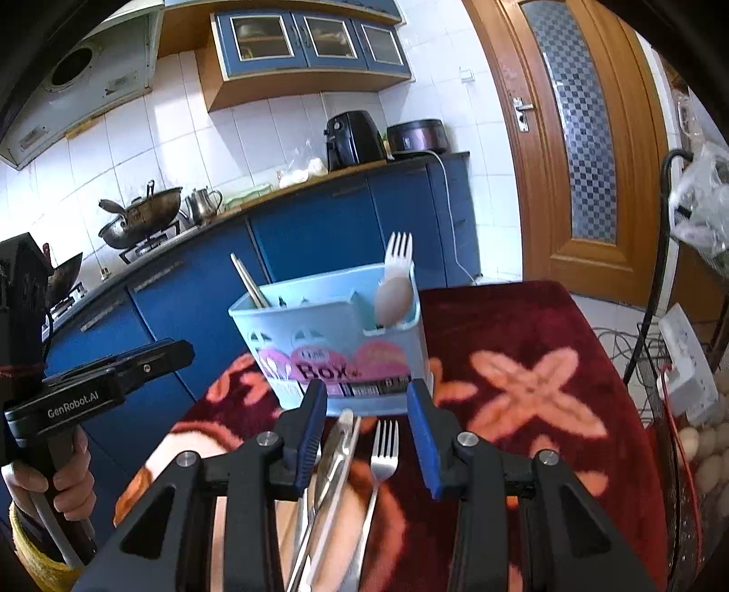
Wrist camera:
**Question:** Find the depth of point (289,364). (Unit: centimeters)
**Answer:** 27.9cm

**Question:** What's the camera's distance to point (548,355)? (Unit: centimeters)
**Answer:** 28.2cm

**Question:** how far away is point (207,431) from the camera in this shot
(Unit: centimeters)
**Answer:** 30.2cm

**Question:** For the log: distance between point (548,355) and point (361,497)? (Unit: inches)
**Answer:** 10.2in

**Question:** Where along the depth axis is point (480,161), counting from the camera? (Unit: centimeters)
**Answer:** 128.1cm

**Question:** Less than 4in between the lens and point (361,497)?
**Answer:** no

